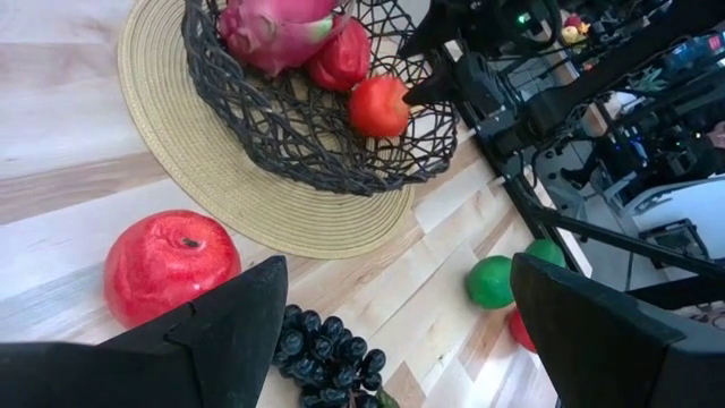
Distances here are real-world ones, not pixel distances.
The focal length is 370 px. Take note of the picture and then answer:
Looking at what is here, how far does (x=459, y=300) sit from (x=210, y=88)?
39.0 centimetres

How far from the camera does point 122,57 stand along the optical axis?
12.60 inches

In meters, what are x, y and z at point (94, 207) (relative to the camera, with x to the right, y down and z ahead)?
(-0.196, 0.000, 0.263)

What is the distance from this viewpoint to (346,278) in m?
0.385

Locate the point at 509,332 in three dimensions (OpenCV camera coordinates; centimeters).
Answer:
(21.2, 18.4, 54.1)

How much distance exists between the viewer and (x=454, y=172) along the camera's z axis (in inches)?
24.41

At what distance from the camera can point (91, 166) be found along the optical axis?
10.70 inches

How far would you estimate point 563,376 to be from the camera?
0.082 meters

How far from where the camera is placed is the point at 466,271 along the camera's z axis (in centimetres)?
53.2

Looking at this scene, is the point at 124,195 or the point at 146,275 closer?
the point at 146,275

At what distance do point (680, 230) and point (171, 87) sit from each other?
5565 millimetres

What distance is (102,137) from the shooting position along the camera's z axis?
284 mm

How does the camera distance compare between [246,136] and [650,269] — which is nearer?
[246,136]

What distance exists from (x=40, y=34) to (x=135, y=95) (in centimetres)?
7.4

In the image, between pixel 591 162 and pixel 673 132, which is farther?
pixel 591 162

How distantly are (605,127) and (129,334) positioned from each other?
7.180ft

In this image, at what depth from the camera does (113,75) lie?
1.014 feet

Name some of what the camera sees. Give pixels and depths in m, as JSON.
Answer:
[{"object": "pink dragon fruit", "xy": [278, 26], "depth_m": 0.340}, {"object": "red apple", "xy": [170, 266], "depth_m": 0.211}]
